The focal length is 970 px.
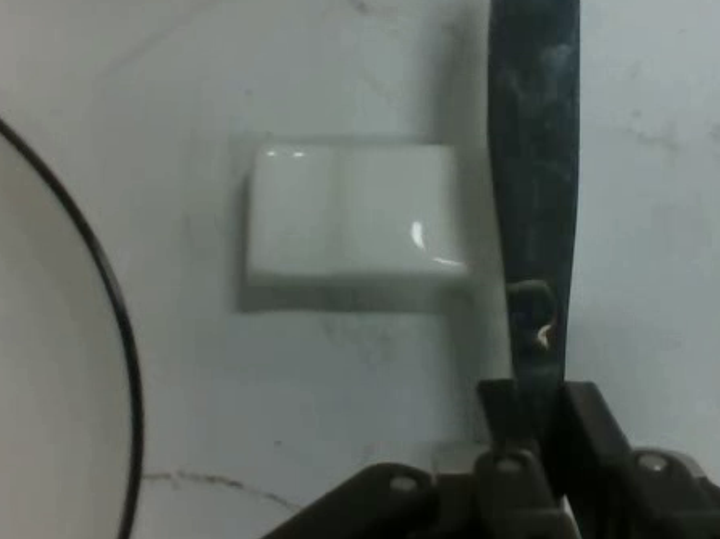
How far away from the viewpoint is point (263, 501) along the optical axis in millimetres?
210

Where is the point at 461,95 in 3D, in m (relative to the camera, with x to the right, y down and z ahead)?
(0.023, -0.040, 0.224)

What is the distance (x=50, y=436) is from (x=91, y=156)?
0.063 meters

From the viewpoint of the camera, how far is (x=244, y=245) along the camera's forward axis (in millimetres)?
219

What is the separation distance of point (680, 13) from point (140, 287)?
0.140 m

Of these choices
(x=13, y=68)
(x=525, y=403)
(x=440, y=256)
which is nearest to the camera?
(x=525, y=403)

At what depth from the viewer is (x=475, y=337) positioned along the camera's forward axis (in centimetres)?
21.5

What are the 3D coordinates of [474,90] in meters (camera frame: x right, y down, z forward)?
(0.026, -0.041, 0.224)

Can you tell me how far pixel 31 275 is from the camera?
21.5 centimetres

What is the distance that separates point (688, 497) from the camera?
0.126 metres

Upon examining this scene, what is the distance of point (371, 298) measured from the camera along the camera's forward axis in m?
0.216

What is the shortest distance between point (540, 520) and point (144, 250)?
12.8 centimetres

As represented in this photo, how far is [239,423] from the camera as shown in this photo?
213 millimetres

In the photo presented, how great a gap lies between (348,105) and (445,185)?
33 mm

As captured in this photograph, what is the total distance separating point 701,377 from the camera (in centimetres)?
21.3

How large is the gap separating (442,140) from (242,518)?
3.73 inches

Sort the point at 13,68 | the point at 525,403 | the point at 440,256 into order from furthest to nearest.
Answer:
the point at 13,68 → the point at 440,256 → the point at 525,403

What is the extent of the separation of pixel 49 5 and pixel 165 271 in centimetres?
6.9

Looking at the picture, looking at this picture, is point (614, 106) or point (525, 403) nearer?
point (525, 403)

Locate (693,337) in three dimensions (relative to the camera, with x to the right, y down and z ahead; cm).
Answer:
(7.4, 1.5, 21.5)

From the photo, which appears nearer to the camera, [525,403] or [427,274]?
[525,403]

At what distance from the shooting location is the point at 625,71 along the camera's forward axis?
0.225 meters
